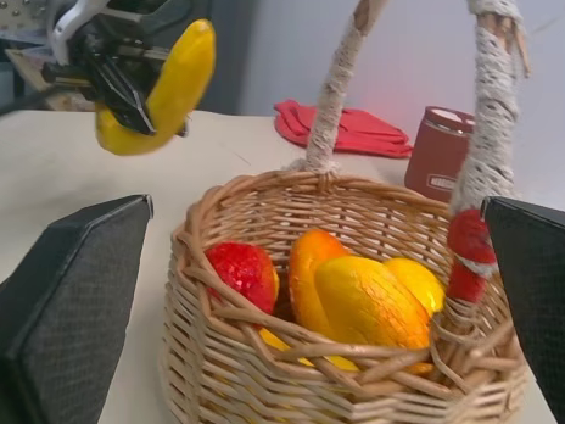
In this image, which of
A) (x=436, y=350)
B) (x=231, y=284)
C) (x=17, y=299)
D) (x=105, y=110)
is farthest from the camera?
(x=105, y=110)

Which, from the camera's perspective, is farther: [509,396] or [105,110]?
[105,110]

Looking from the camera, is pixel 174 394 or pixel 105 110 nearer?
pixel 174 394

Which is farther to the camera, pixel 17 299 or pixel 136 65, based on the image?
pixel 136 65

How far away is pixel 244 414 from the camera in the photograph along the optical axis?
7.51 inches

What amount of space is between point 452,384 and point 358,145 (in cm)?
61.3

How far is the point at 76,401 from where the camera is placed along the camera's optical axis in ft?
0.219

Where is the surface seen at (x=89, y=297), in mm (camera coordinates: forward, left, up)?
(70, 28, -12)

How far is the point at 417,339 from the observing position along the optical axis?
0.736 ft

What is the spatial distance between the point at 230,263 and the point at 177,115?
12.3cm

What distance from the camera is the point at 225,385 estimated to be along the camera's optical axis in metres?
0.192

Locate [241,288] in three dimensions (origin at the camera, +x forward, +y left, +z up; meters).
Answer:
(0.232, 0.019, -0.036)

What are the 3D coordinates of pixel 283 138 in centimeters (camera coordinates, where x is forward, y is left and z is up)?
(72.4, -0.1, 11.1)

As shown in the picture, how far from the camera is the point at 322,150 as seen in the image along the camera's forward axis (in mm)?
321

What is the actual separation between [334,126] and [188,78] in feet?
0.323

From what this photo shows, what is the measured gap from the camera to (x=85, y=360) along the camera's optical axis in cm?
6.9

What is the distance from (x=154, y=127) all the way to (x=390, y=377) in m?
0.224

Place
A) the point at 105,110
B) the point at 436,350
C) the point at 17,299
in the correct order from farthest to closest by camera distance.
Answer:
the point at 105,110 > the point at 436,350 > the point at 17,299

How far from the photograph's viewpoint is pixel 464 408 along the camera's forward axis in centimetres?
17.7

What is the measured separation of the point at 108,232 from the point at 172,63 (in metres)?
0.229

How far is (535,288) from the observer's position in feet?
0.266

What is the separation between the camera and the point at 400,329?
22.8cm

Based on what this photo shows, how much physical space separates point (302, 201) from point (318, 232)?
0.025 m
